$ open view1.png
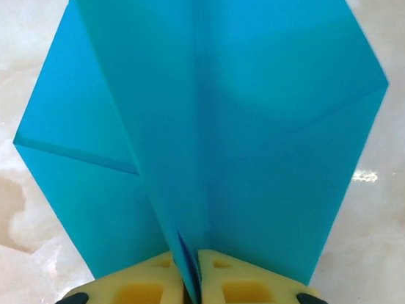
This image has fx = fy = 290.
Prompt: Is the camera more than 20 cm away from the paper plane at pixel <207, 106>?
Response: Nope

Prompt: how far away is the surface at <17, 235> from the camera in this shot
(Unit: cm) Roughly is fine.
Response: About 10 cm

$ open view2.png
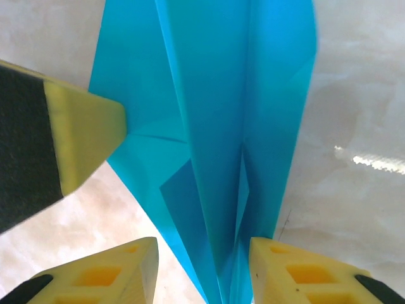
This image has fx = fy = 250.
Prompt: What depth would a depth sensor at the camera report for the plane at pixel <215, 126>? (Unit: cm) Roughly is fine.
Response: About 10 cm

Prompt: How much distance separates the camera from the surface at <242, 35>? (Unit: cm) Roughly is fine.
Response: About 10 cm

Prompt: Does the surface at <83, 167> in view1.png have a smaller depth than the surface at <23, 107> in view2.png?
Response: Nope

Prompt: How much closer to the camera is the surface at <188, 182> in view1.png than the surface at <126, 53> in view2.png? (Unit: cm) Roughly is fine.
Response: 4 cm

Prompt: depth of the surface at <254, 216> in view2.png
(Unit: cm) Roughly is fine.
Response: About 11 cm

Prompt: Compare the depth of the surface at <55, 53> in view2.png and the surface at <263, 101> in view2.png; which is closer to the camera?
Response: The surface at <263, 101> in view2.png

